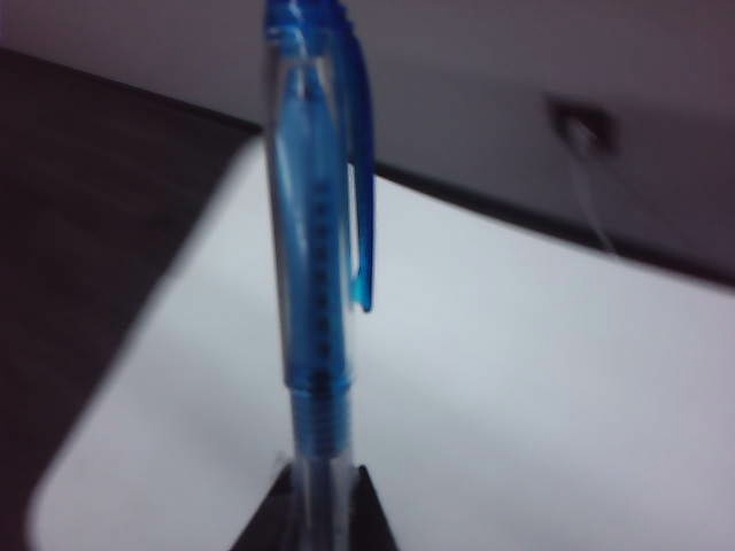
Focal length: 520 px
camera distance: the pen at (312, 379) less than point (495, 397)? (yes/no)
=> Yes.
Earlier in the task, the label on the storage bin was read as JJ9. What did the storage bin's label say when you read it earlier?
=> It said JJ9.
Give me the depth of the cap at (316, 115).
=> 74 millimetres.
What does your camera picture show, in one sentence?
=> It shows a blue and clear pen held upright at my gripper in front of a blurry white surface and a greyish wall.
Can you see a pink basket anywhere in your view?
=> No, there is no pink basket in view.
depth from camera for point (610, 409)
=> 338 millimetres.
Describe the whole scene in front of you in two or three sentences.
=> A blue and clear pen stands upright close to the camera, with dark gripper tips around its lower end. Behind it is a blurry white surface with rounded corners, next to a dark area on the left. A greyish wall runs along the back, with a small dark fitting and a thin pale cable on the right.
